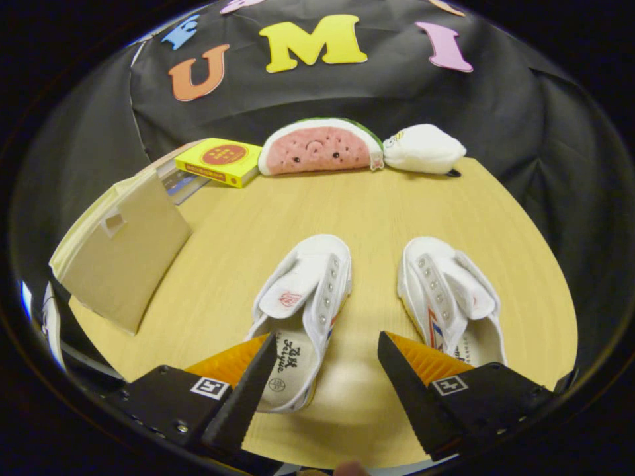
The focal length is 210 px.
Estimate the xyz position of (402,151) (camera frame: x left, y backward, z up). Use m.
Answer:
(-0.183, -0.405, 0.219)

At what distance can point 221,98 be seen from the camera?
22.48 inches

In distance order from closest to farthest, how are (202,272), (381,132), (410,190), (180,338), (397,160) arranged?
(180,338), (202,272), (410,190), (397,160), (381,132)

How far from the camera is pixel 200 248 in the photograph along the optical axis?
34.6cm

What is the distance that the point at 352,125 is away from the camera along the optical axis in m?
0.417

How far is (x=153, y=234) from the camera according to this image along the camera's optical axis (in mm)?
280

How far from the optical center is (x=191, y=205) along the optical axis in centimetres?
49.4

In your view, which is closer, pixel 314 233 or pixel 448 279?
pixel 448 279

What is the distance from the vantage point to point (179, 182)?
50.5 centimetres

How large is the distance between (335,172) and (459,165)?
1.172 ft

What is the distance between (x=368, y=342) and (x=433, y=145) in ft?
1.433

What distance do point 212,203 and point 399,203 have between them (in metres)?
0.424

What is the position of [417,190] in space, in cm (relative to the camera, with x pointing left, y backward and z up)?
(-19.5, -38.0, 10.9)

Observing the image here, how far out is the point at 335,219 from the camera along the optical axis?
34.7 cm

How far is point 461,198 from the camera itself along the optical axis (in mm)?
337

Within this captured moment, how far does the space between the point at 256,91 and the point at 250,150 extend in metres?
0.304

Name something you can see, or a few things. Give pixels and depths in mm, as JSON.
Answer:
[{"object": "pale wooden table", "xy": [273, 219], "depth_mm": 376}]

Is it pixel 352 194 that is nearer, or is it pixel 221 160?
pixel 352 194
